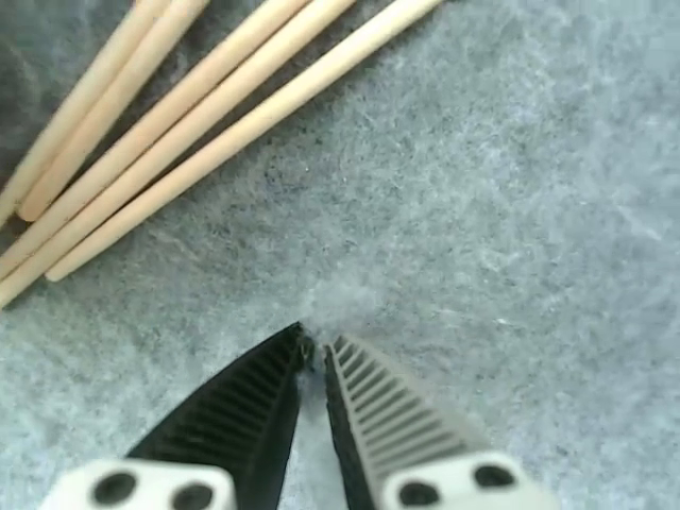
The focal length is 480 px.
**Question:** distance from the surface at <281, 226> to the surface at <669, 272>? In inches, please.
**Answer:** 4.2 in

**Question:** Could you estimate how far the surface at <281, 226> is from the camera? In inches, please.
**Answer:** 5.3 in

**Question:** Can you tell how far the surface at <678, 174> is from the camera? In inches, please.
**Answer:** 4.7 in

